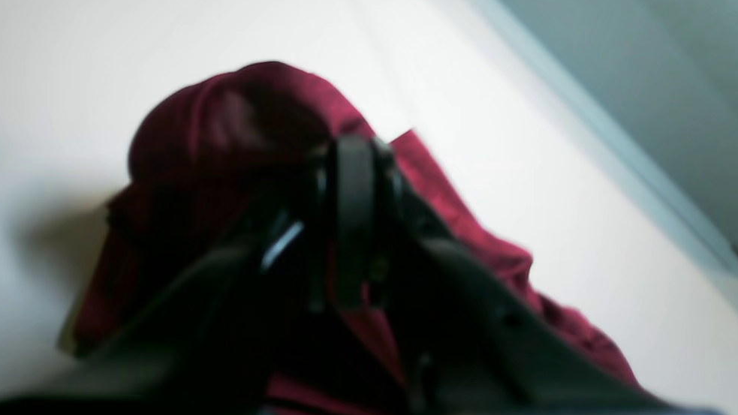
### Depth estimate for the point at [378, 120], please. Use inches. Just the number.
11.3

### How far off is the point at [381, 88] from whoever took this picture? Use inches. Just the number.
12.0

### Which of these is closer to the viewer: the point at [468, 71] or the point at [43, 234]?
point at [43, 234]

